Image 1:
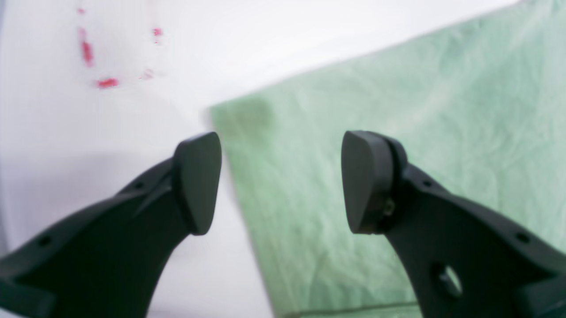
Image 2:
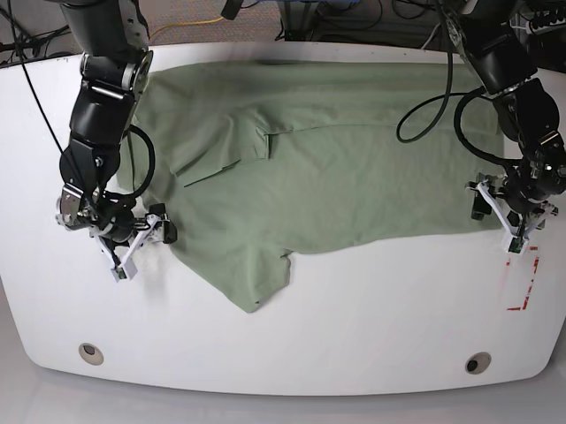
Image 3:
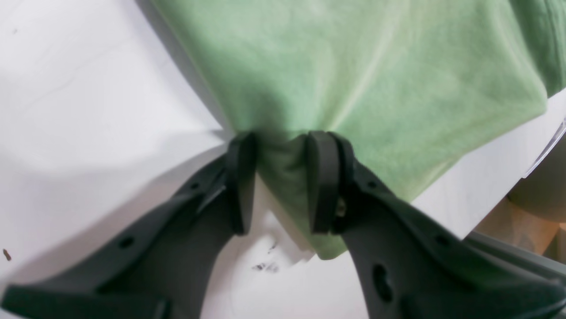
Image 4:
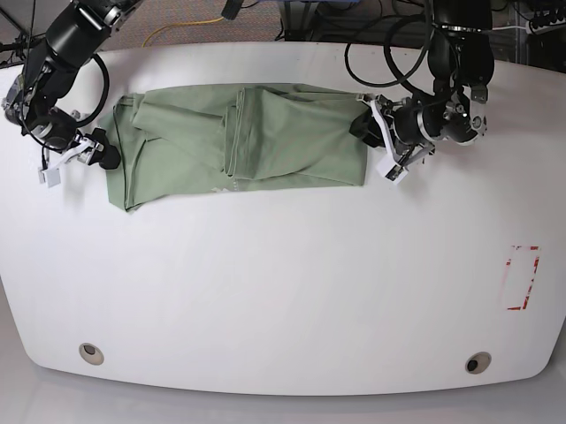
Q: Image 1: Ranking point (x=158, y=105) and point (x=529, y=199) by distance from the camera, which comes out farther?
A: Point (x=158, y=105).
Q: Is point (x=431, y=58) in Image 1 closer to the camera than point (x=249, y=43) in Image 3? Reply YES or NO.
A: NO.
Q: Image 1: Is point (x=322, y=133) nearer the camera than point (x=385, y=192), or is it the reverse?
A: Point (x=385, y=192).
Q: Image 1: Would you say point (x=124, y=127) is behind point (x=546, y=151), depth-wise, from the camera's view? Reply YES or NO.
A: YES.
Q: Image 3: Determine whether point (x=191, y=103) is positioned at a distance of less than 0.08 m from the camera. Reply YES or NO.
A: NO.
